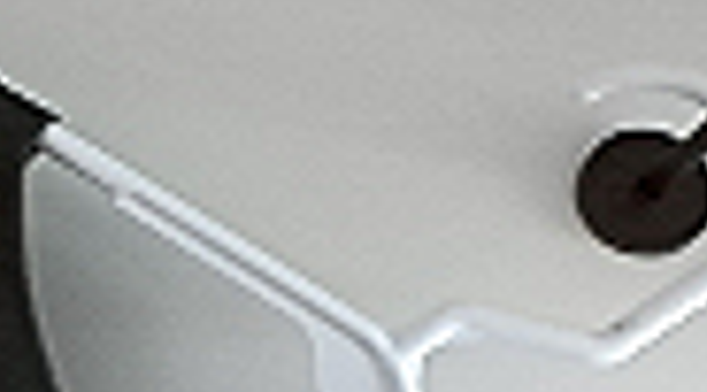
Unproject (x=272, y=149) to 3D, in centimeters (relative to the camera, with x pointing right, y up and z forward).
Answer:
(-2.7, 1.5, 22.9)

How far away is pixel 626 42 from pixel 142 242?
0.176 meters

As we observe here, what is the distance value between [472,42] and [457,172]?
4.7 centimetres

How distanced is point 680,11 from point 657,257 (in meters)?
0.085

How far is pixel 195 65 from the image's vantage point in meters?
0.239

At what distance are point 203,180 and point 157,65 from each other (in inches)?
1.82

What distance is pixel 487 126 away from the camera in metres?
0.230

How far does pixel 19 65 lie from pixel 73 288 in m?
0.082

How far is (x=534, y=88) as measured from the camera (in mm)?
234

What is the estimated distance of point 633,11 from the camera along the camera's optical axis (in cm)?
24.2

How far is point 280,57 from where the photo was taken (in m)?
0.239

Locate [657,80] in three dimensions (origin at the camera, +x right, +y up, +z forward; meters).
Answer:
(0.100, 0.038, 0.233)

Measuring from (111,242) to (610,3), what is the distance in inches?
7.40

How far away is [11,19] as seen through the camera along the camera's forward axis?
0.247m

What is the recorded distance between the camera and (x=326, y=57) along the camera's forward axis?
9.41 inches

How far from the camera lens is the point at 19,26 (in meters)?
0.246

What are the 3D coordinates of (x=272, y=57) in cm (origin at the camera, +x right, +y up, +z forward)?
(-2.8, 4.7, 24.0)

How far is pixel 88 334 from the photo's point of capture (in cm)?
22.1
